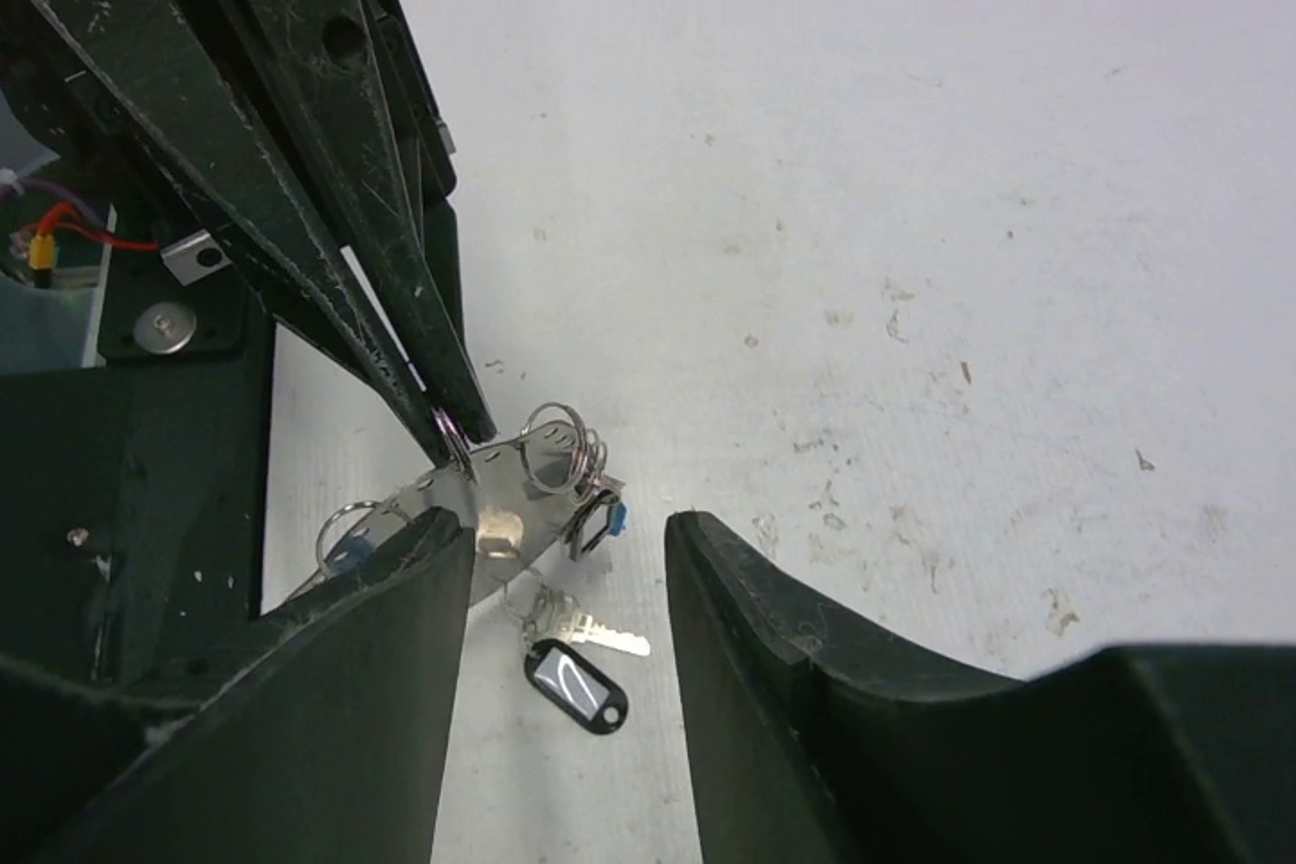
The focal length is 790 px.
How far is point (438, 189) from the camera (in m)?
0.203
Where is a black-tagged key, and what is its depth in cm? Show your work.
Position in the image: (571, 681)
Endpoints: (531, 650), (622, 724)
Apparent span = sqrt((622 - 531)**2 + (724 - 650)**2) = 117 px
Actual span ~ 4.8 cm
Depth = focal length * actual span / apparent span = 790 * 4.8 / 117 = 32.4 cm
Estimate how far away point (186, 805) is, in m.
0.049
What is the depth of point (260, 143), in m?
0.144
